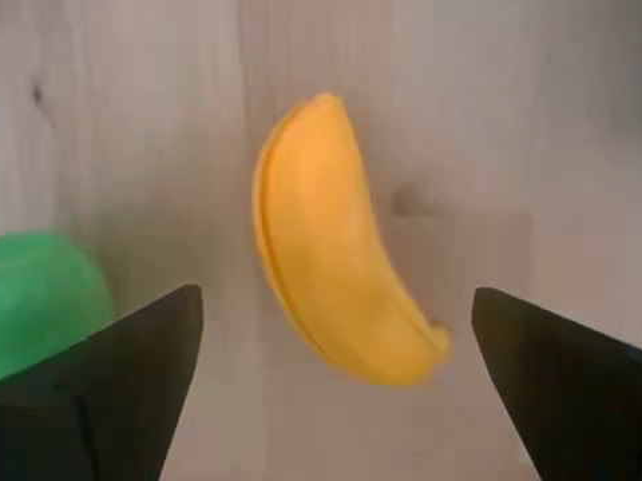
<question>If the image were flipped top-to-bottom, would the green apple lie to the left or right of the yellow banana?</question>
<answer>left</answer>
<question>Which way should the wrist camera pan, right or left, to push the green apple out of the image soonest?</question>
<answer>right</answer>
